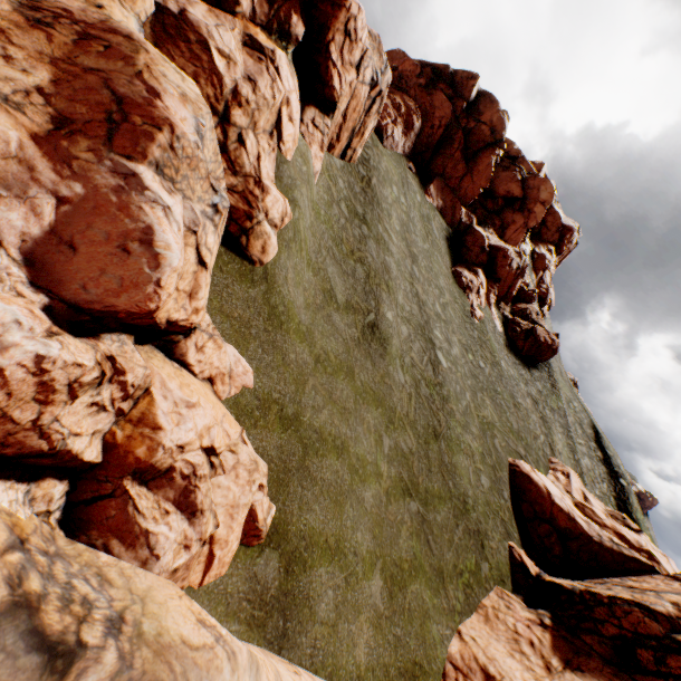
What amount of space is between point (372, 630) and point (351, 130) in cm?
2405

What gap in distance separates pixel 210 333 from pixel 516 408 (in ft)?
104

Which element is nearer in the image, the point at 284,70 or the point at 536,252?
the point at 284,70

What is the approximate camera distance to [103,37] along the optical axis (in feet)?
22.6

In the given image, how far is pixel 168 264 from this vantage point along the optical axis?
6234mm

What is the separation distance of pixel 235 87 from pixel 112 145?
7.00 m

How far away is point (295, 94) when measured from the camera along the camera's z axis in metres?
14.9

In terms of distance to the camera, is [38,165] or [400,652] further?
[400,652]

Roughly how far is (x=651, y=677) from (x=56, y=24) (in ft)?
94.0

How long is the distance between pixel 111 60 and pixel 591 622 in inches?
1068

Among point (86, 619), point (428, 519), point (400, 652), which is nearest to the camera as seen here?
point (86, 619)

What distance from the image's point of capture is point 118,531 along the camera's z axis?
6.99 meters

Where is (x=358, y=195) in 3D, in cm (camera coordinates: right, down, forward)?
(118, -930, 2274)

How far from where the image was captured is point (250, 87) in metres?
12.0

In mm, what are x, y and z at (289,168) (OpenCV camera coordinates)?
(-2140, -7274, 14869)

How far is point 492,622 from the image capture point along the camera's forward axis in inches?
688

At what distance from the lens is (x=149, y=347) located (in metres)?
8.07

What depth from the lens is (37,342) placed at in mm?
4999

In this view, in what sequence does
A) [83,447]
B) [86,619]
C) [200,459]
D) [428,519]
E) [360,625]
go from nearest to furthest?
[86,619]
[83,447]
[200,459]
[360,625]
[428,519]

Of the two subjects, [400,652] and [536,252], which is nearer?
[400,652]

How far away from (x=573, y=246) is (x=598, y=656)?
217 feet

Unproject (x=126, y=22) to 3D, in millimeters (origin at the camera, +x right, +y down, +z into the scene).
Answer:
(-5392, -8017, 8798)

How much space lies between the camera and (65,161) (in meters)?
5.88
